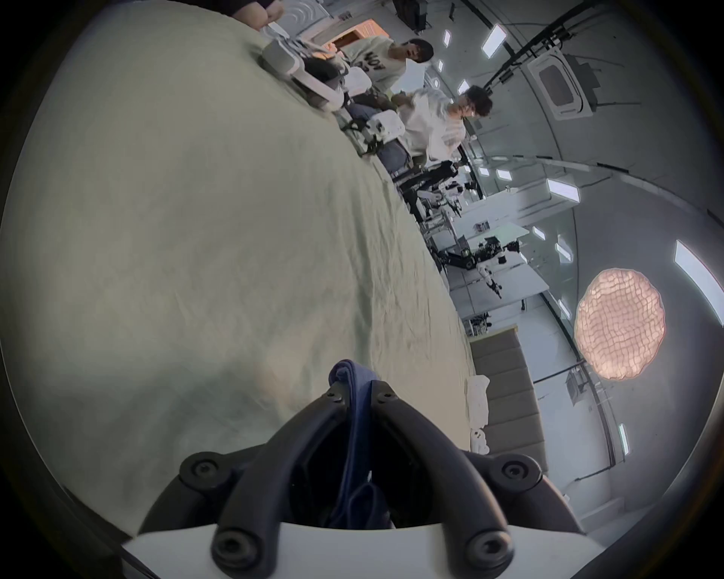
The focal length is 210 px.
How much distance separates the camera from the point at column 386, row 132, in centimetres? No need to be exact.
56 centimetres
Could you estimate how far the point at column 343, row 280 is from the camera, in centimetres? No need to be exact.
24 centimetres
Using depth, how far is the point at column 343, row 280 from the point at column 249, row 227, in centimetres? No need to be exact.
12 centimetres
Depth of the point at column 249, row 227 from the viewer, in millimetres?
149 millimetres
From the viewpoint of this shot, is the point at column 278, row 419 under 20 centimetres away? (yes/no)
yes
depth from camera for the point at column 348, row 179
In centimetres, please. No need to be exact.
38 centimetres
